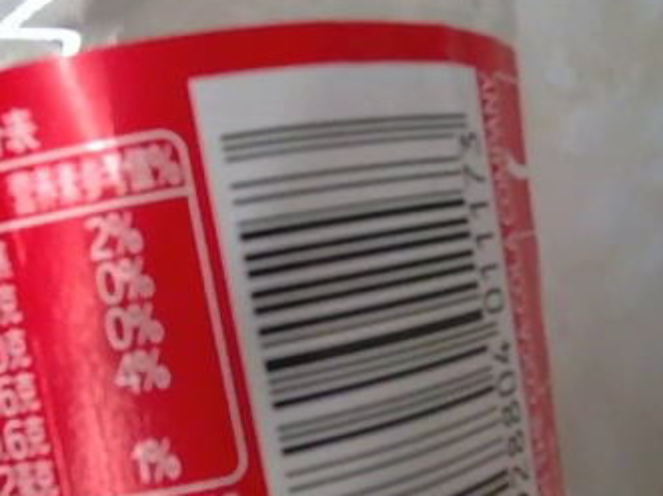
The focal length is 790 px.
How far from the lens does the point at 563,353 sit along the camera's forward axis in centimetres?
12.1

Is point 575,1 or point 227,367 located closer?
point 227,367

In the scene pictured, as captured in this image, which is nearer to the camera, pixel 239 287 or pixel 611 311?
pixel 239 287

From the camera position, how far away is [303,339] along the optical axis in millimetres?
52

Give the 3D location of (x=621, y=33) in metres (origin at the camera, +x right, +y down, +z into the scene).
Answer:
(0.043, -0.032, 0.123)

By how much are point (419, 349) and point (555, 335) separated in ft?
0.232

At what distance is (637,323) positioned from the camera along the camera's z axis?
123 millimetres

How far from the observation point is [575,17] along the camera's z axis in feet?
0.401

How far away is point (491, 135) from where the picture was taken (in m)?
0.064

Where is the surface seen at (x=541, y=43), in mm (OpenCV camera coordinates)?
(31, -30, 121)

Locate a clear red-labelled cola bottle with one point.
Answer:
(167, 347)

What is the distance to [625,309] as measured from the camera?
0.123 meters

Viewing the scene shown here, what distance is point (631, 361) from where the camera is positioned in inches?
4.82

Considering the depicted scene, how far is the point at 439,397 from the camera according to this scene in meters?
0.056

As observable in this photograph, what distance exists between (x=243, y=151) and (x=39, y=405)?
0.069 ft

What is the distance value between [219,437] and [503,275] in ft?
0.086

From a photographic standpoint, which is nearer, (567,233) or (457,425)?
(457,425)
